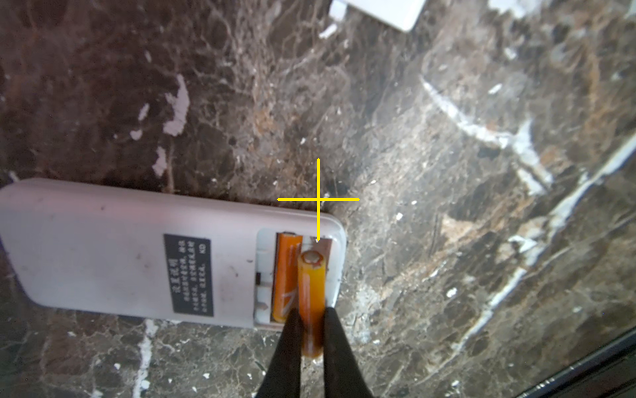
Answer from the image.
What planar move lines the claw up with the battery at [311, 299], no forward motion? 0 centimetres to the right, 2 centimetres up
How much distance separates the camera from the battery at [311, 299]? 8 centimetres
